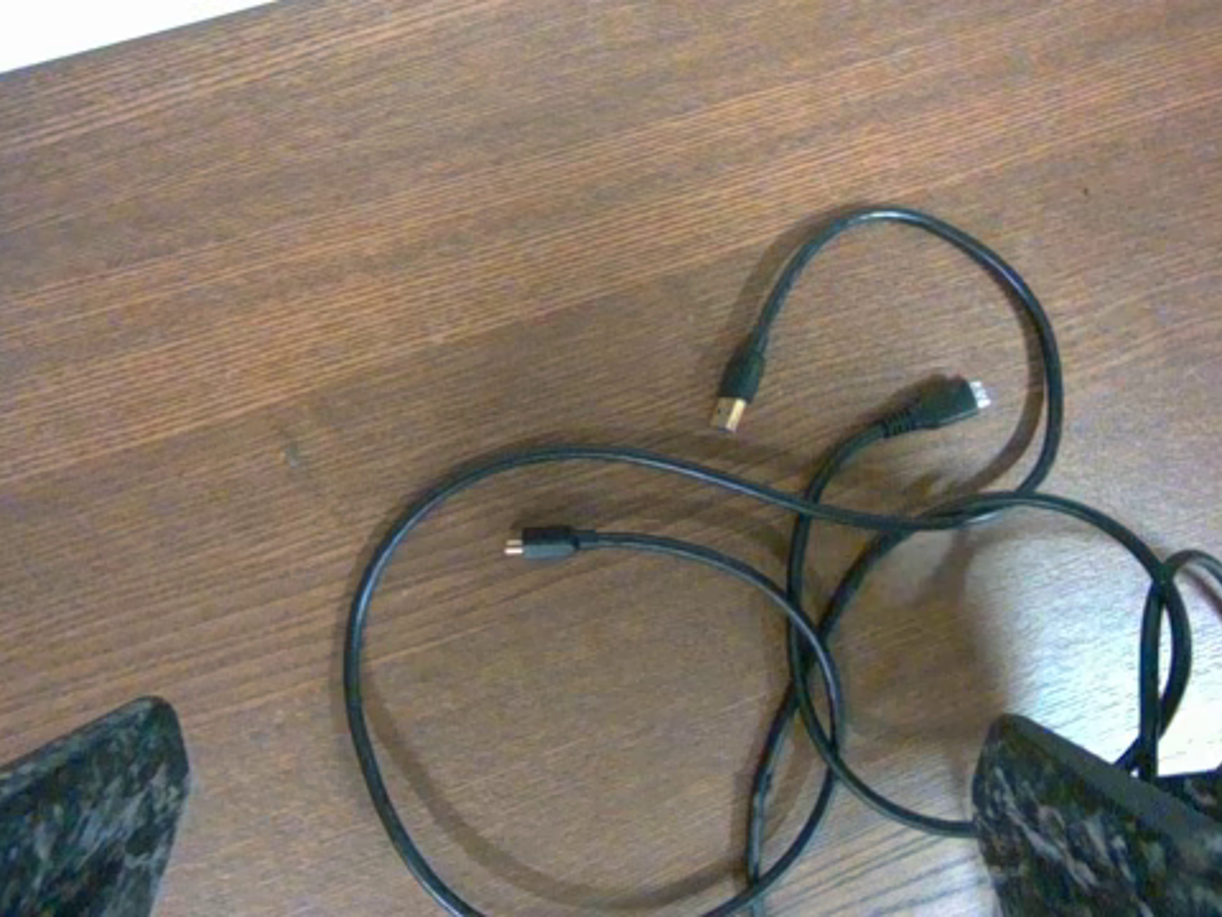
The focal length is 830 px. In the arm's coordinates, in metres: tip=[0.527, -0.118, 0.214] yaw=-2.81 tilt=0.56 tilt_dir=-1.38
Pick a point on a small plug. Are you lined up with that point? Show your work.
Small plug: pixel (540, 543)
Spot straight below the gripper: (541, 605)
Error right in the image: about -0.001 m
Error up in the image: about 0.024 m
Image right, in the arm's axes = (cos(yaw), sin(yaw)) = (cos(-2.81), sin(-2.81)) = (-0.946, -0.326)
Image up, in the arm's axes = (-sin(yaw), cos(yaw)) = (0.326, -0.946)
Move = error right * image right + error up * image up = -0.001 * (-0.946, -0.326) + 0.024 * (0.326, -0.946) = (0.009, -0.022) m
Goal = tip + move = (0.527, -0.118) + (0.009, -0.022) = (0.536, -0.140) m
Distance to move = sqrt(0.009^2 + (-0.022)^2) = 0.024 m
Lined up (within 0.02 m)? 0.024 >= 0.02, so no
